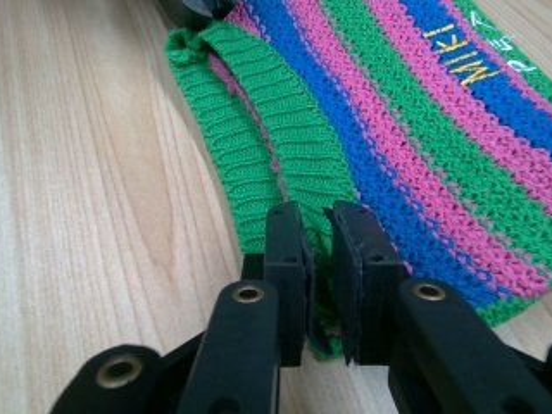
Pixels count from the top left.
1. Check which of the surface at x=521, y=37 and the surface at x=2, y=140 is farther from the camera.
The surface at x=521, y=37.
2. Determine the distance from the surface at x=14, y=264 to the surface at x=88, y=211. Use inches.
Roughly 1.0 in.
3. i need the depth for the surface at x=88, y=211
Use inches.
Roughly 4.7 in.
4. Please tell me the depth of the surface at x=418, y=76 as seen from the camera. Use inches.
Roughly 4.9 in.
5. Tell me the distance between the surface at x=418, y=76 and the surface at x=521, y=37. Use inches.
Roughly 4.4 in.
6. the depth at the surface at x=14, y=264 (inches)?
Roughly 4.3 in.
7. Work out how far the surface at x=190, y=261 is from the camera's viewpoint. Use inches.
Roughly 4.5 in.
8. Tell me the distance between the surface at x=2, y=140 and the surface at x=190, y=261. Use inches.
Roughly 3.1 in.
